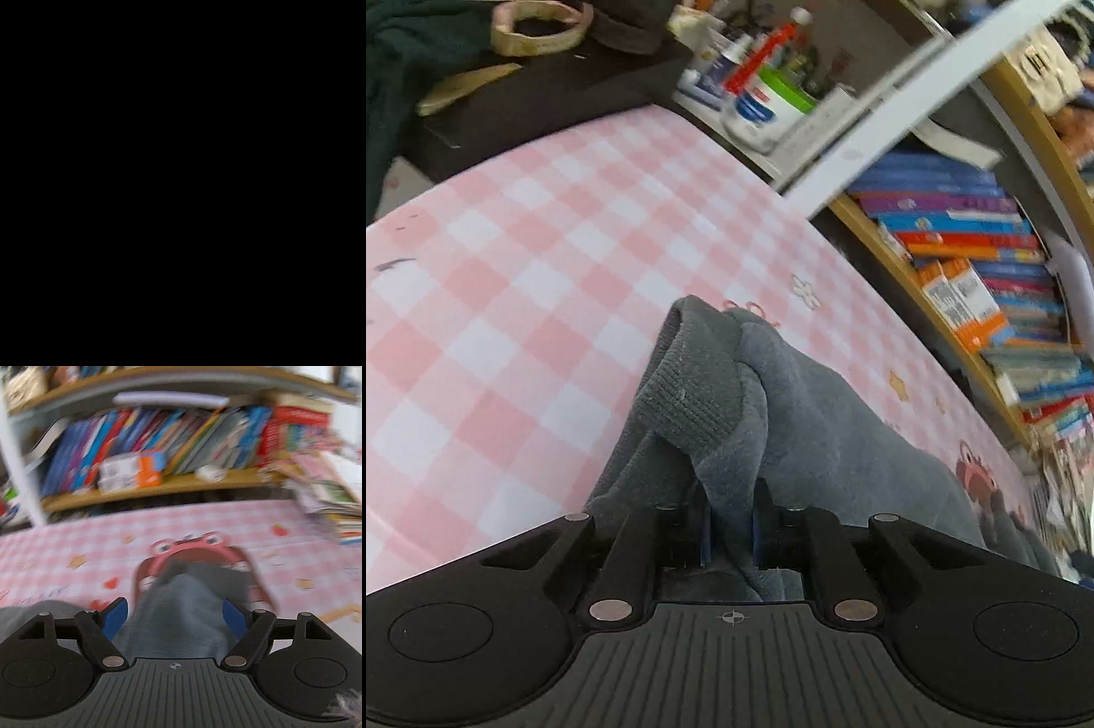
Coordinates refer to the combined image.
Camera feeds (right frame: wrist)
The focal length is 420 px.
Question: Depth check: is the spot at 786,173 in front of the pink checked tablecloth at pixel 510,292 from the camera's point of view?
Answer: No.

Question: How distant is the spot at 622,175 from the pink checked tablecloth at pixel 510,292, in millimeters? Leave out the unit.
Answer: 155

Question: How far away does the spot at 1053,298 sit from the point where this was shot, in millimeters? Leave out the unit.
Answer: 514

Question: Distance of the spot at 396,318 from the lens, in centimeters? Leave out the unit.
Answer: 13.2

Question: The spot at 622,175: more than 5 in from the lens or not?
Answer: Yes.

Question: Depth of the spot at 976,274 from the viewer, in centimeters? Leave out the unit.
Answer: 49.2

